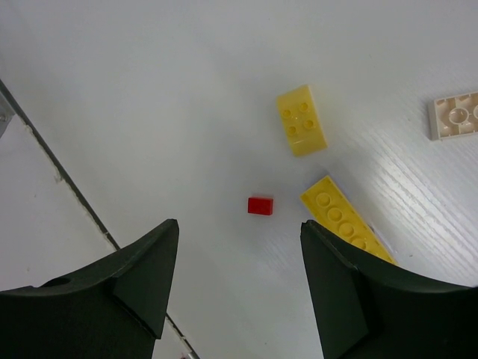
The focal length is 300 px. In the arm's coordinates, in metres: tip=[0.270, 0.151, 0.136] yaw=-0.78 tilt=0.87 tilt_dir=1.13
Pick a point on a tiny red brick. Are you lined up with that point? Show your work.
Tiny red brick: pixel (260, 206)
Where the gripper would land if lowered vertically: (296, 196)
Offset right in the picture ≈ -0.035 m
Offset up in the picture ≈ -0.010 m
Picture right, in the arm's axes = (cos(yaw), sin(yaw)) = (cos(-0.78), sin(-0.78)) = (0.711, -0.703)
Picture up, in the arm's axes = (-sin(yaw), cos(yaw)) = (0.703, 0.711)
Move = offset right × picture right + offset up × picture up = -0.035 × (0.711, -0.703) + (-0.010) × (0.703, 0.711) = (-0.032, 0.017) m
Target = tip + move = (0.270, 0.151) + (-0.032, 0.017) = (0.238, 0.168) m
Length of the move = √((-0.032)² + 0.017²) = 0.036 m
Lined up (within 0.02 m)? 0.036 ≥ 0.02, so no
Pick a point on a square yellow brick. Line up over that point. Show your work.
Square yellow brick: pixel (302, 120)
Where the gripper would land if lowered vertically: (296, 196)
Offset right in the picture ≈ 0.009 m
Offset up in the picture ≈ 0.072 m
Picture right, in the arm's axes = (cos(yaw), sin(yaw)) = (cos(-0.78), sin(-0.78)) = (0.711, -0.703)
Picture up, in the arm's axes = (-sin(yaw), cos(yaw)) = (0.703, 0.711)
Move = offset right × picture right + offset up × picture up = 0.009 × (0.711, -0.703) + 0.072 × (0.703, 0.711) = (0.057, 0.045) m
Target = tip + move = (0.270, 0.151) + (0.057, 0.045) = (0.327, 0.196) m
Length of the move = √(0.057² + 0.045²) = 0.073 m
Lined up before moving (within 0.02 m)? 0.073 ≥ 0.02, so no
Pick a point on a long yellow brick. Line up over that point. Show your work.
Long yellow brick: pixel (345, 229)
Where the gripper would land if lowered vertically: (296, 196)
Offset right in the picture ≈ 0.047 m
Offset up in the picture ≈ -0.024 m
Picture right, in the arm's axes = (cos(yaw), sin(yaw)) = (cos(-0.78), sin(-0.78)) = (0.711, -0.703)
Picture up, in the arm's axes = (-sin(yaw), cos(yaw)) = (0.703, 0.711)
Move = offset right × picture right + offset up × picture up = 0.047 × (0.711, -0.703) + (-0.024) × (0.703, 0.711) = (0.017, -0.050) m
Target = tip + move = (0.270, 0.151) + (0.017, -0.050) = (0.287, 0.101) m
Length of the move = √(0.017² + (-0.050)²) = 0.053 m
Lined up before moving (within 0.02 m)? 0.053 ≥ 0.02, so no
